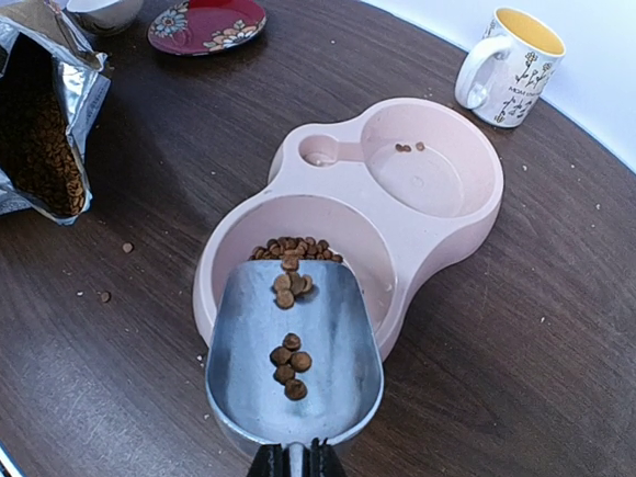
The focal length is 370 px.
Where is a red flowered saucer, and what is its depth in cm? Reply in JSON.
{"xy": [195, 26], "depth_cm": 42.3}
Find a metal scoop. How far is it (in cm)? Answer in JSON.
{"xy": [245, 410], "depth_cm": 10.7}
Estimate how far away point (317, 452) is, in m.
0.083
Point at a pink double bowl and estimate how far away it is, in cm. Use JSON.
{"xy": [398, 183], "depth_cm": 32.1}
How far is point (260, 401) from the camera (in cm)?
11.2
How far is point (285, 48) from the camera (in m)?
0.412
